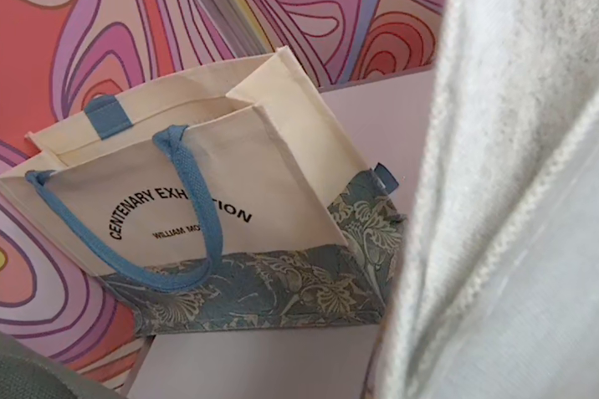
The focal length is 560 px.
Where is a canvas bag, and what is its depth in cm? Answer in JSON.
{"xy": [203, 189], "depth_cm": 48.1}
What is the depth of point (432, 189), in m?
0.09
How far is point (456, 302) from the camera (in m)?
0.09
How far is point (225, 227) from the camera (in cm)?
52.7
